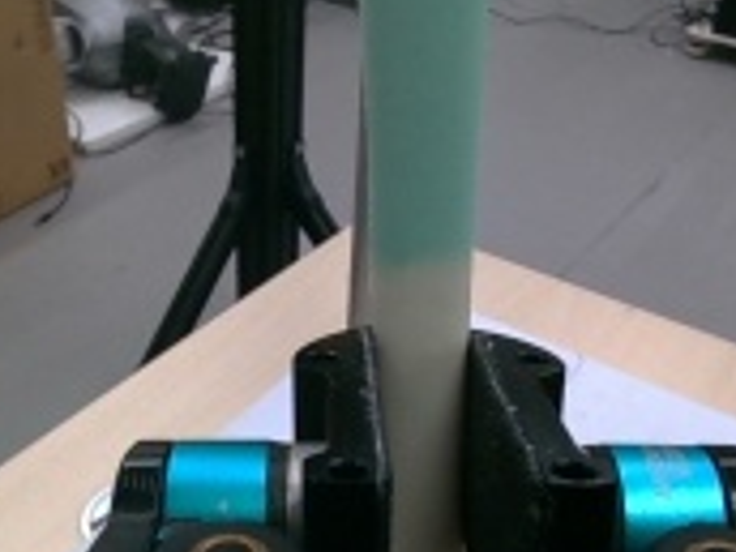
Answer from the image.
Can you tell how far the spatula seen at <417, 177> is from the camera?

~9.1 cm

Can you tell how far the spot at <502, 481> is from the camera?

~8.4 cm

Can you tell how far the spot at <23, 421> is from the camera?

~139.7 cm

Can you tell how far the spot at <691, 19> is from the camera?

~338.1 cm

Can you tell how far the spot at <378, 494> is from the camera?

~7.4 cm

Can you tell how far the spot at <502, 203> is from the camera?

~213.7 cm

